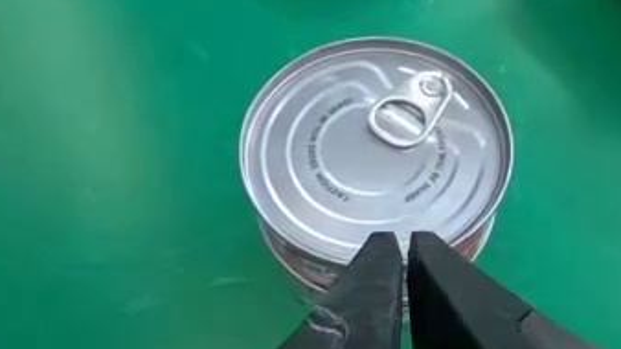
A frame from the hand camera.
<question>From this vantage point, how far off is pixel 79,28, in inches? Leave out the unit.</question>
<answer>12.5</answer>
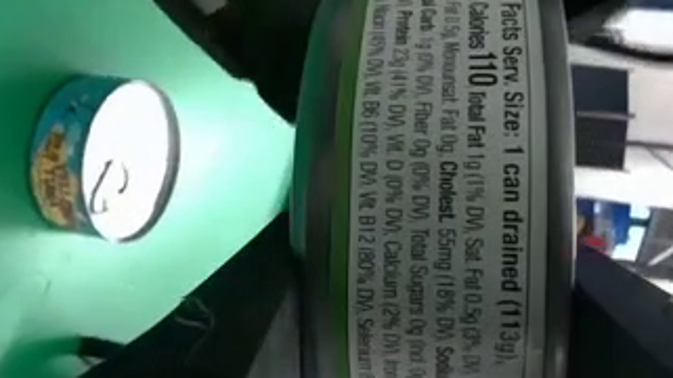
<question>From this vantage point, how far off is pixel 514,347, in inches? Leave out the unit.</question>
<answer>3.3</answer>
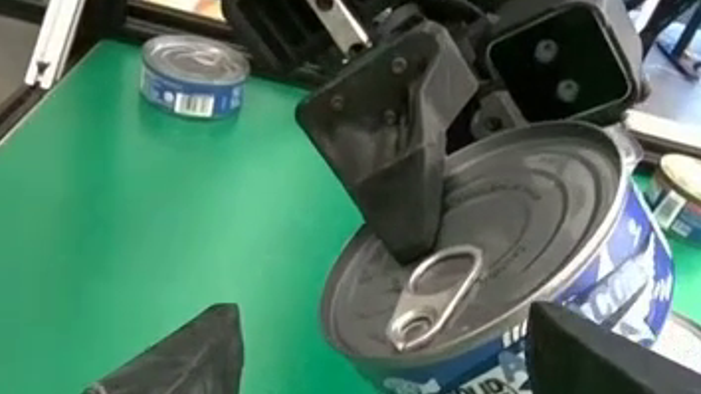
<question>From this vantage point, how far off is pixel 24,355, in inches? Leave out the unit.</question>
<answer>11.5</answer>
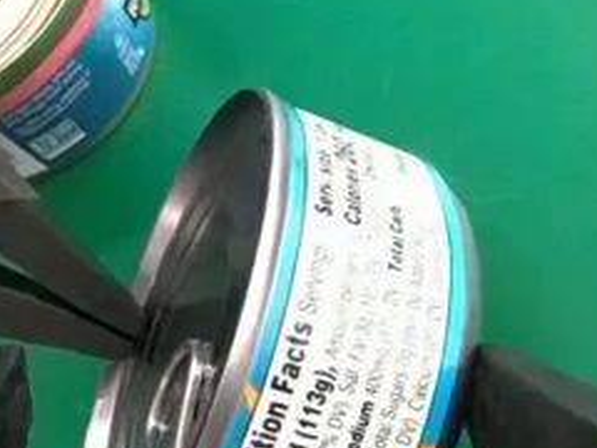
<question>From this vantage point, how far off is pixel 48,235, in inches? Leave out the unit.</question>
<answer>5.9</answer>
